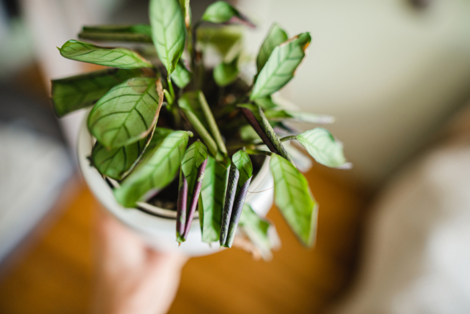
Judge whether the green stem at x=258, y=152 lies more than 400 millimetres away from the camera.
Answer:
nope
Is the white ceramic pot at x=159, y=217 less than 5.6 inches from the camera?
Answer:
nope
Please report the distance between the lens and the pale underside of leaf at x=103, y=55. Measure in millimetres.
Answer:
It's 210 millimetres away.
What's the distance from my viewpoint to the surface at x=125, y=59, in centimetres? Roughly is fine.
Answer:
I'd estimate 22 centimetres.
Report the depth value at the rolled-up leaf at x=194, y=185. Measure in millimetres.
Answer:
Maybe 205 millimetres.
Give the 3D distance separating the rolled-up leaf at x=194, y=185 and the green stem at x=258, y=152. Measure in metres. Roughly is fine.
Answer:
Best guess: 0.06 metres.
